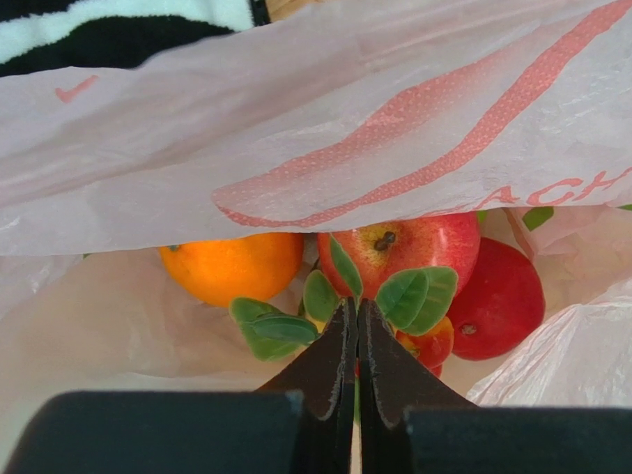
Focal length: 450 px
Please report the left/right offset of the wide black block near 160,445 from the gripper.
Answer: Left by 12 mm.
